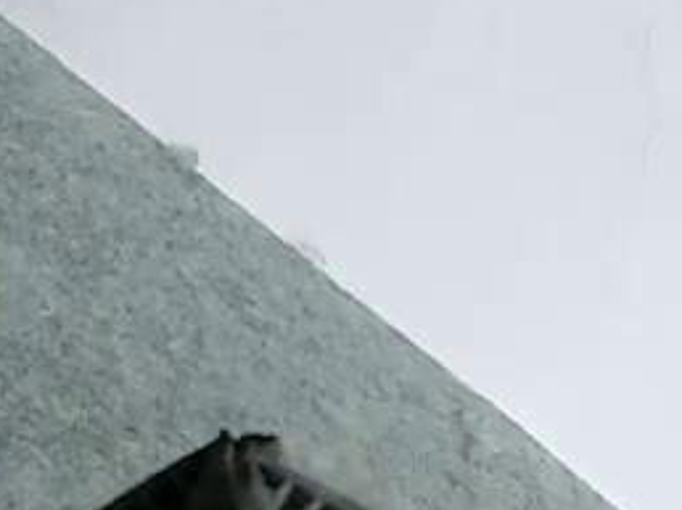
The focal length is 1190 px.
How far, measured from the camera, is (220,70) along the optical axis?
1.493 ft

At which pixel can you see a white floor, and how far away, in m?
(567, 70), 0.444 m

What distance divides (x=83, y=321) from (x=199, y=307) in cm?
5.6

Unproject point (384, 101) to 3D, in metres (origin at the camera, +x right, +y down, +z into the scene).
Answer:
(0.016, -0.058, 0.454)

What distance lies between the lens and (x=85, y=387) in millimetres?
328

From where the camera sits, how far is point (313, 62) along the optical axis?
451 mm

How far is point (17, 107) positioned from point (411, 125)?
0.480ft

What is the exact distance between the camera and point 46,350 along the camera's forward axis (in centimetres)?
32.7

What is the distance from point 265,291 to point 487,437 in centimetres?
11.2

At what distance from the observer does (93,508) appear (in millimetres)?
297

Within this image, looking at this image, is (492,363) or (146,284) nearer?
(146,284)

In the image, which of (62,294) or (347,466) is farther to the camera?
(347,466)

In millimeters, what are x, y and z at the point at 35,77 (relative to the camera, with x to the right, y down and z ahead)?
(-110, -63, 429)

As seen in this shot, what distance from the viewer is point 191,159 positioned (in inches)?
18.30

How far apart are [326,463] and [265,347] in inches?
1.89

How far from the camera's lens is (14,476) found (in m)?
0.286

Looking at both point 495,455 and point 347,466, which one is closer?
point 347,466

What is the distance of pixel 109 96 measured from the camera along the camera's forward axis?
1.504 ft
